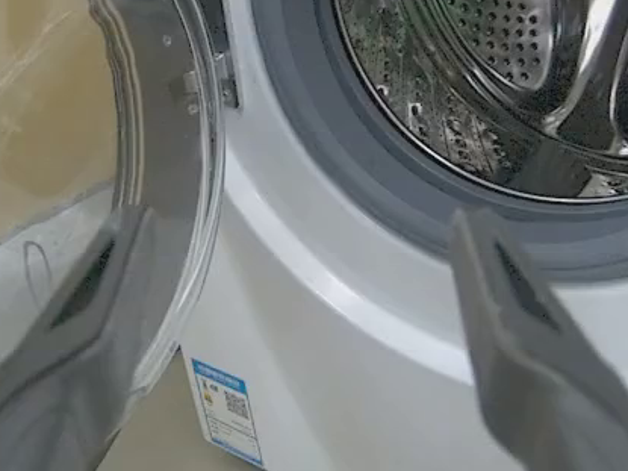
[request] How far does the camera sit from the spot at column 590, row 28? Answer in centimeters. Digits only.
[reply] 73.9
[request] the depth at the gasket located at column 294, row 28? Answer in centimeters. Digits only.
[reply] 49.9
[request] Judging from the image, how far is the gasket located at column 294, row 28 from the spot at column 551, row 9? Answer in centimeters. Digits only.
[reply] 37.5
[request] Is it the spot at column 577, row 449 or the spot at column 454, row 188 that's farther from the camera?
[reply] spot at column 454, row 188
[request] Between the spot at column 509, row 58 and the spot at column 432, row 184, which is nearer the lens?
[reply] spot at column 432, row 184
[request] How far does the spot at column 258, row 377 lie from the point of view of this shot? Answer in centimeters. Digits only.
[reply] 66.6
